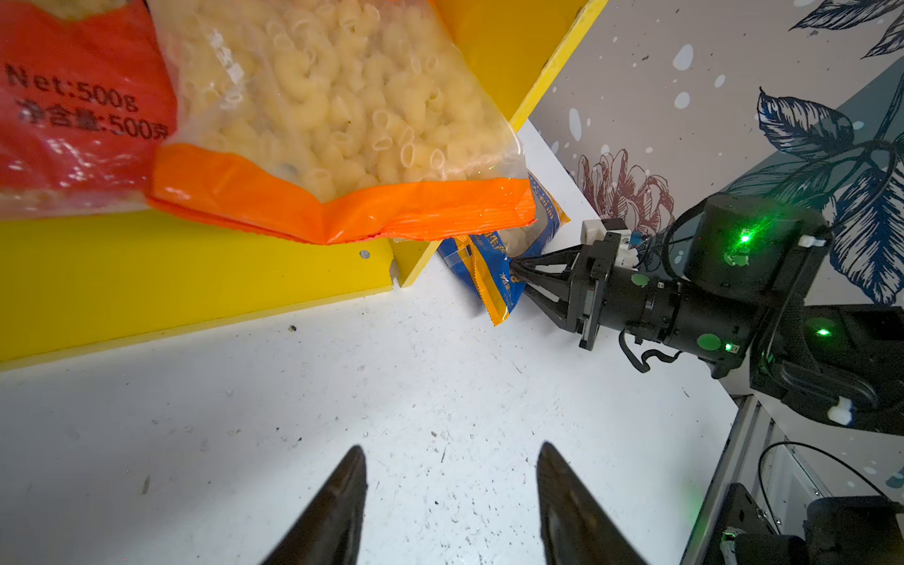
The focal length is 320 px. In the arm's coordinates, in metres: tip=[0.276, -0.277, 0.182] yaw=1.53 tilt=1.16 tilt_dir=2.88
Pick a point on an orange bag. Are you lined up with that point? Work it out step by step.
Orange bag: at (343, 215)
Spot straight below the gripper: (333, 500)
Gap right in the picture ≈ -0.045 m (as if seen from straight overhead; perspective puts the point's pixel right of the landing spot)
Gap up in the picture ≈ 0.068 m
Picture right, in the arm's axes = (cos(yaw), sin(yaw)) = (cos(1.53), sin(1.53)) = (0.041, 0.999)
Picture up, in the arm's axes = (-sin(yaw), cos(yaw)) = (-0.999, 0.041)
Move = gap right · picture right + gap up · picture up = -0.045 · (0.041, 0.999) + 0.068 · (-0.999, 0.041) = (-0.070, -0.042) m
Target = tip + move = (0.276, -0.277) + (-0.070, -0.042) = (0.206, -0.319) m
Length of the move = √((-0.070)² + (-0.042)²) = 0.082 m
Lined up (within 0.02 m)? 0.082 ≥ 0.02, so no
